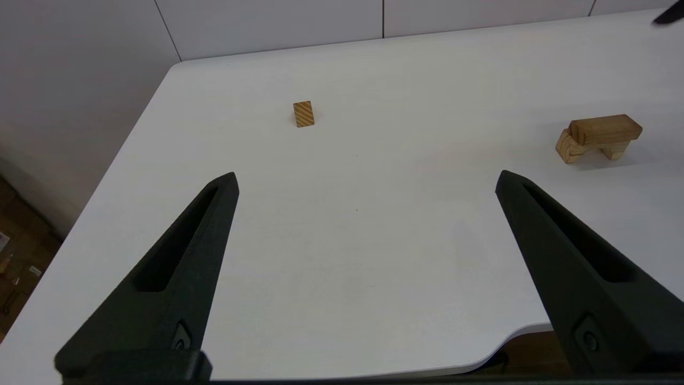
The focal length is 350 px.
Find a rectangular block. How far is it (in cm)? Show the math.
Location: (606, 130)
Edge pixels: (604, 116), (607, 144)
Apparent size = sqrt((607 - 604)^2 + (144 - 116)^2) = 28 px
Actual size: about 3.1 cm
Distance from the camera = focal length * actual size / apparent size = 350 * 3.1 / 28 = 38.8 cm
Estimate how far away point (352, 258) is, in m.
0.330
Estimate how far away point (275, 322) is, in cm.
29.3
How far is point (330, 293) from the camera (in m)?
0.307
